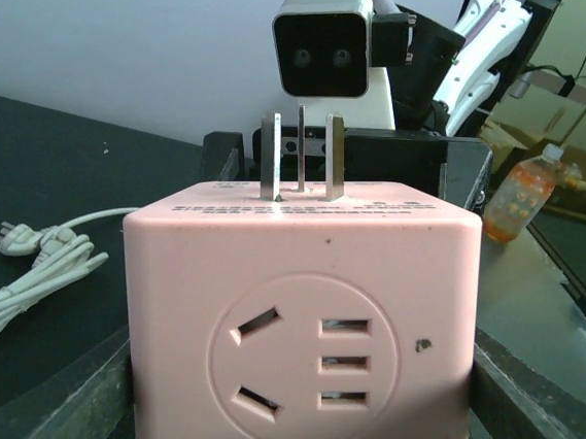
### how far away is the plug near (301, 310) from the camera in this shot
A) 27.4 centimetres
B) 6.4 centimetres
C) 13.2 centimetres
B) 6.4 centimetres

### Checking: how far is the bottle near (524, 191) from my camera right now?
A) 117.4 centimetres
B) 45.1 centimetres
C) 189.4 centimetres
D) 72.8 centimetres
D) 72.8 centimetres

